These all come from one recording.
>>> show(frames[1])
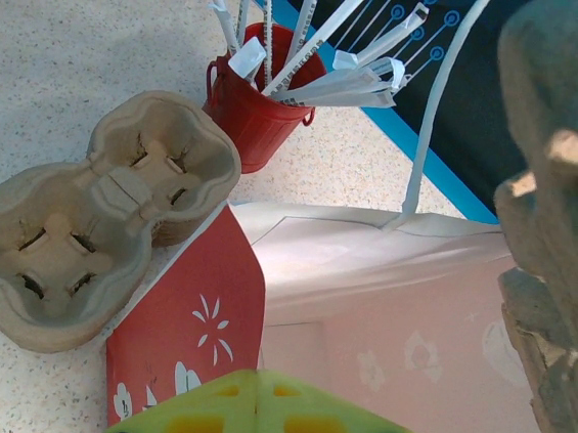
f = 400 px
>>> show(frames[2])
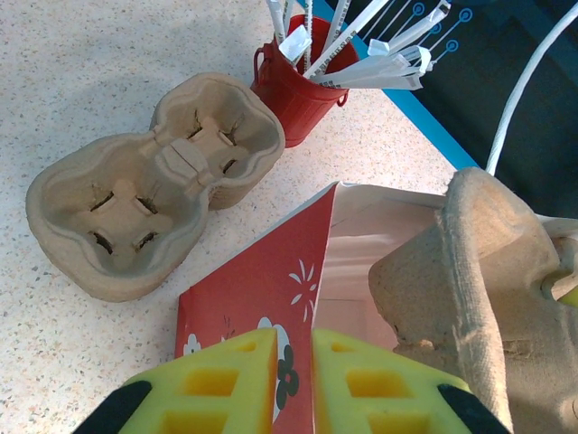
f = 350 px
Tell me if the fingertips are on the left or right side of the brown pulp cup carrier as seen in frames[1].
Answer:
right
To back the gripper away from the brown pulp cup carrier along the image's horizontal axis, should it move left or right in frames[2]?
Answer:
right
